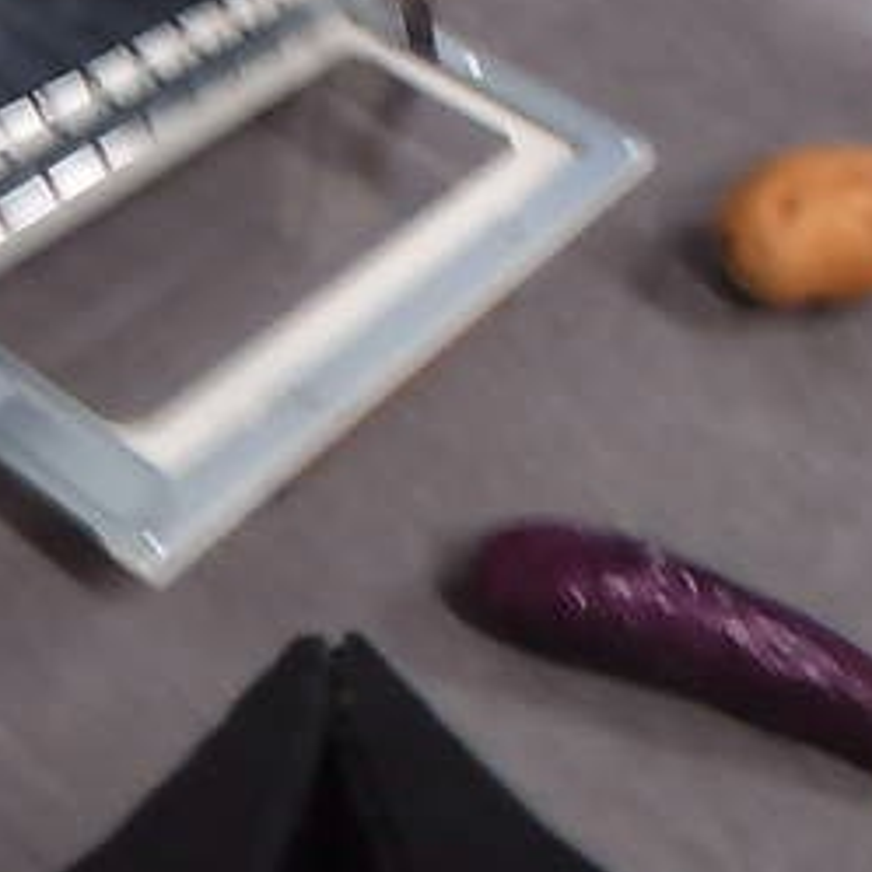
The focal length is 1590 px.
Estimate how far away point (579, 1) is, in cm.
76.9
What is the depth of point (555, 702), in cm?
49.8
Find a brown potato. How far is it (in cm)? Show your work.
Position in the image: (838, 222)
Opposite edges: (831, 145), (831, 306)
Apparent span = 306 − 145 = 161 px
Real span ≈ 6.3 cm
Depth = focal length × real span / apparent span = 1590 × 6.3 / 161 = 62.2 cm
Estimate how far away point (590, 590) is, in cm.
48.7
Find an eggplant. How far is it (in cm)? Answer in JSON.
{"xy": [723, 639], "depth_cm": 48.4}
